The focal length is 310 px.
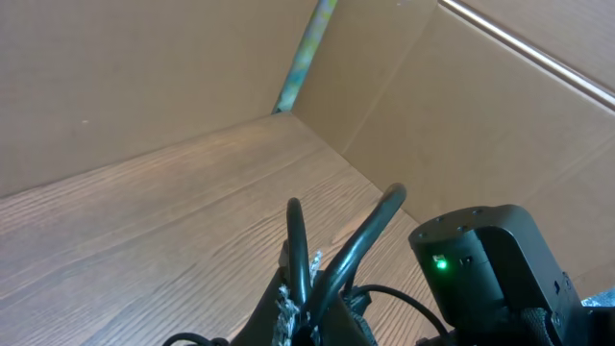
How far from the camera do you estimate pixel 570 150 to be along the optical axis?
1.817ft

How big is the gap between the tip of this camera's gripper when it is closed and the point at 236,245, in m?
0.494

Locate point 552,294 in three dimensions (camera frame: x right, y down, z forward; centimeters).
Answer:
(13.0, 6.5, 16.5)

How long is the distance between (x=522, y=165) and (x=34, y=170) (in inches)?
33.65

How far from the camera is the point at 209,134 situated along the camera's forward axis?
736mm

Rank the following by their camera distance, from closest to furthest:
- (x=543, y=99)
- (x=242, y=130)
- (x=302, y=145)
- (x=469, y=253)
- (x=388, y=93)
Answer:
1. (x=469, y=253)
2. (x=543, y=99)
3. (x=388, y=93)
4. (x=242, y=130)
5. (x=302, y=145)

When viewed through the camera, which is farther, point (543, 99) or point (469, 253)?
point (543, 99)

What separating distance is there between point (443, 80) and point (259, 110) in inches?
17.81

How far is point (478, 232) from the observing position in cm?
17.5

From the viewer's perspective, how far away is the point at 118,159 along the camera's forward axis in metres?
0.584

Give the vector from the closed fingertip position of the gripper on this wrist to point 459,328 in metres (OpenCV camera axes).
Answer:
(0.093, 0.060, 0.093)

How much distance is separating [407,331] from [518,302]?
46.6cm

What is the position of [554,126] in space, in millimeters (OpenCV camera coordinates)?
(443, -85, 555)

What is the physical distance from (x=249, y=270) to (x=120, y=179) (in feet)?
0.944

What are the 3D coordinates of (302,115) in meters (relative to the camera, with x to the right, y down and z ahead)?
(-0.019, -0.170, 0.923)

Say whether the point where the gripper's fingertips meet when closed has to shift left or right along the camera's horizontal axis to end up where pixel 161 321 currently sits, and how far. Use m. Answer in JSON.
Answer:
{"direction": "left", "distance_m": 0.205}

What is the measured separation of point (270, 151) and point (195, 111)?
0.203 metres

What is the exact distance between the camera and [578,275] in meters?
0.613

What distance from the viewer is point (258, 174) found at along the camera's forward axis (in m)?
0.708

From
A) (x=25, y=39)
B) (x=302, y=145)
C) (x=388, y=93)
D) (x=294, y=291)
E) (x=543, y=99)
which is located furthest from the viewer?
(x=302, y=145)

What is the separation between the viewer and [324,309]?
0.068 metres

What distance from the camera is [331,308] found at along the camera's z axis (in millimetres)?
68

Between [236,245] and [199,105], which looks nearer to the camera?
[236,245]

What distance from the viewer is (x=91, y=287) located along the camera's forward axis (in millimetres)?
431

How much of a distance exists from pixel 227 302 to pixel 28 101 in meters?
0.391

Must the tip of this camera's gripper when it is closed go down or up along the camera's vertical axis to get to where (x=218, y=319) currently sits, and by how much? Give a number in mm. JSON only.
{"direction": "down", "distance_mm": 185}

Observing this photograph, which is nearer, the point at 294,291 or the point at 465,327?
the point at 294,291
